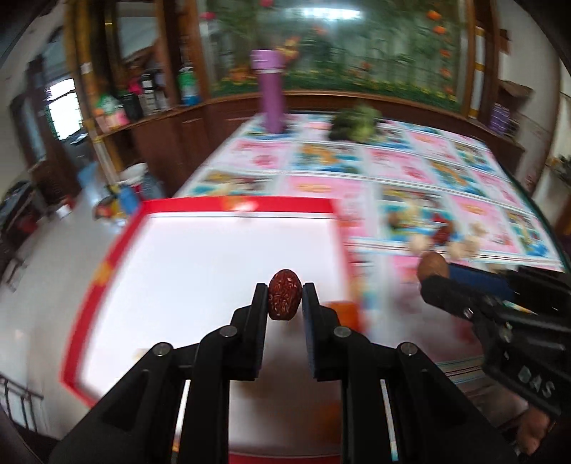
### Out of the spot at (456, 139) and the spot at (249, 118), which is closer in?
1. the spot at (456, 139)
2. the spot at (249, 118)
1. the spot at (456, 139)

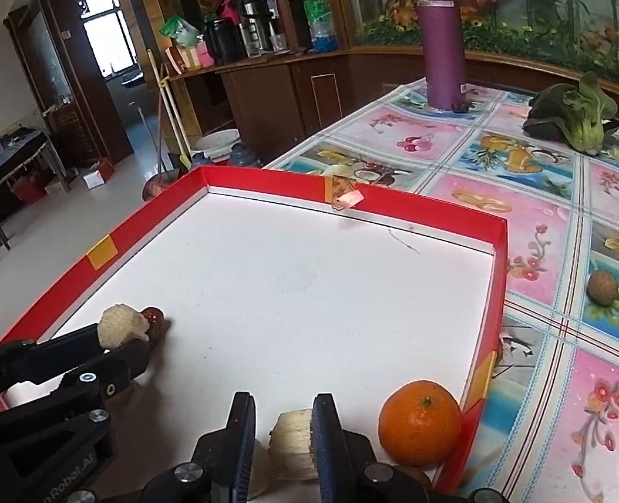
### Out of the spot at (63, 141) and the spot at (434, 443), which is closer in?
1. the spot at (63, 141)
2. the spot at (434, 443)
2. the spot at (434, 443)

